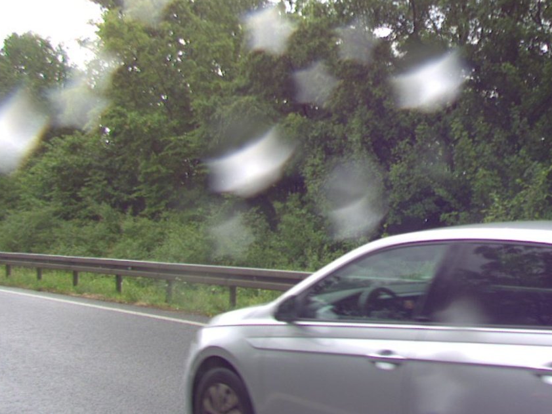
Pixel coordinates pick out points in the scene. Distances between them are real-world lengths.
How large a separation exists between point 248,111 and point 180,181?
5.17 metres

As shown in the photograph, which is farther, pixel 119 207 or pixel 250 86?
pixel 119 207

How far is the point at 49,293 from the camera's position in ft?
50.3

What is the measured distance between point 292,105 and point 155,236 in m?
6.47

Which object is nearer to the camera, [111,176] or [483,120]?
[483,120]

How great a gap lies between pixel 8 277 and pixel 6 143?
633 inches

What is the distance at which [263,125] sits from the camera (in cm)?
1680

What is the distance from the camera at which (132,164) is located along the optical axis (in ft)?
70.4

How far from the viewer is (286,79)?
20726 millimetres

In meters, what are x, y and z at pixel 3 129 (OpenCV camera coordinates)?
(-13.00, -3.68, 35.25)

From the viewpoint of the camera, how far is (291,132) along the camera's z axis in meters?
16.6

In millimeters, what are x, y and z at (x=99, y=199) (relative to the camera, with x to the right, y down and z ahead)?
(-5444, -238, 22246)

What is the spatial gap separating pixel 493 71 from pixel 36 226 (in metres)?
15.5

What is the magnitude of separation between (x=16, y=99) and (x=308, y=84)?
2284cm

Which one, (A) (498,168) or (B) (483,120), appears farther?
(B) (483,120)

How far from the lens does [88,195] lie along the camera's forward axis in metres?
22.6

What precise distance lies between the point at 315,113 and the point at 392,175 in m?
7.47

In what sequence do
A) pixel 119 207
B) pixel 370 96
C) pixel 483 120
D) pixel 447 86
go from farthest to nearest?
1. pixel 119 207
2. pixel 370 96
3. pixel 447 86
4. pixel 483 120

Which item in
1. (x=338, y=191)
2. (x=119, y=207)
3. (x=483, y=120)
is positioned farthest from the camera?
(x=119, y=207)

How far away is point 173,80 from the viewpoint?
2275cm

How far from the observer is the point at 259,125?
16755 mm

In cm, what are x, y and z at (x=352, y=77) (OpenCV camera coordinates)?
(178, -289, 1490)

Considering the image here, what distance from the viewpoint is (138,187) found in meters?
22.0
